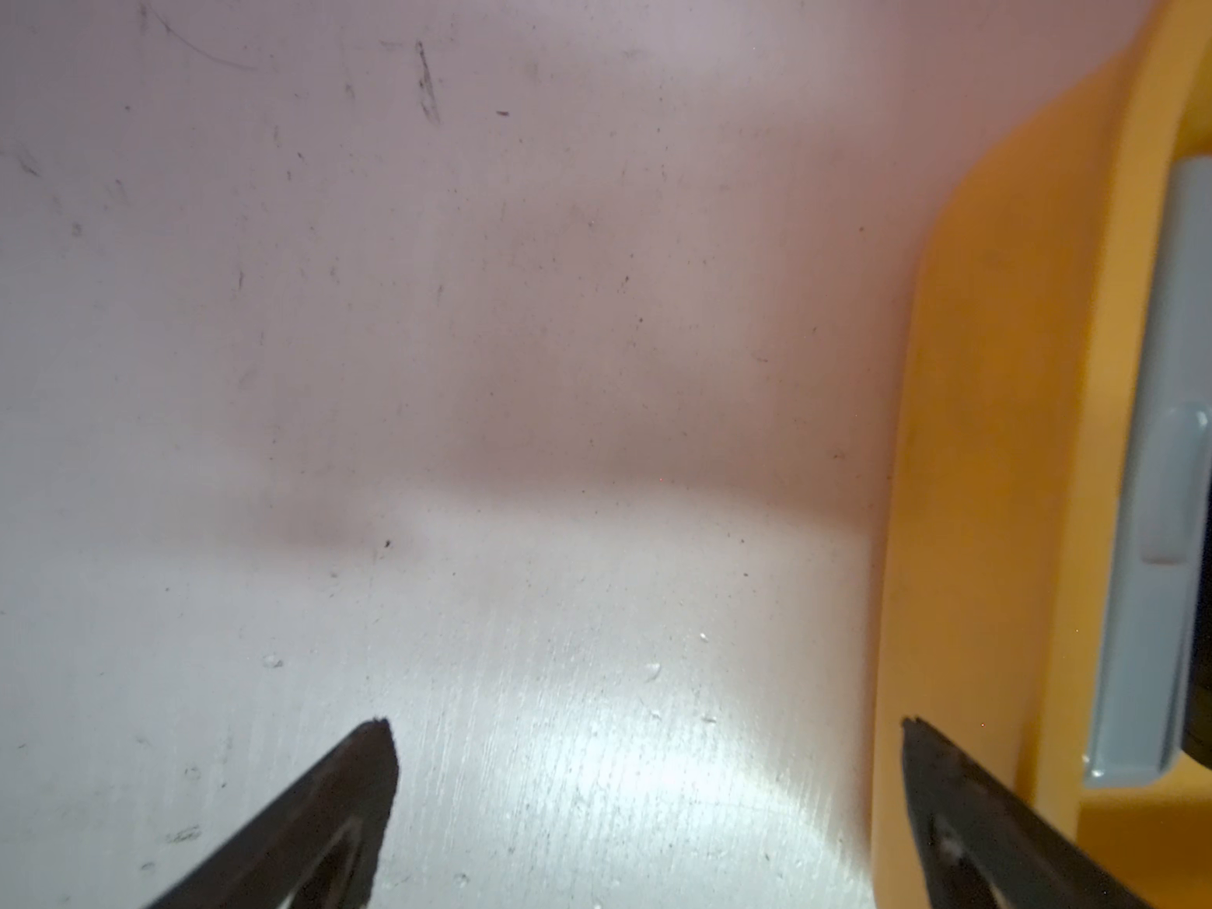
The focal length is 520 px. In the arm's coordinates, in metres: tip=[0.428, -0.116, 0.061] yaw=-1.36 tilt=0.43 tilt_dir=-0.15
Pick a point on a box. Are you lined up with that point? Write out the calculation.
Box: pixel (965, 486)
Going straight down, the gripper lands at: (611, 647)
Error right in the picture ≈ 0.066 m
Error up in the picture ≈ 0.044 m
Picture right, in the arm's axes = (cos(yaw), sin(yaw)) = (cos(-1.36), sin(-1.36)) = (0.209, -0.978)
Picture up, in the arm's axes = (-sin(yaw), cos(yaw)) = (0.978, 0.209)
Move = error right × picture right + error up × picture up = 0.066 × (0.209, -0.978) + 0.044 × (0.978, 0.209) = (0.057, -0.055) m
Target = tip + move = (0.428, -0.116) + (0.057, -0.055) = (0.485, -0.171) m
Distance to move = √(0.057² + (-0.055)²) = 0.079 m
Lined up (within 0.02 m)? 0.079 ≥ 0.02, so no
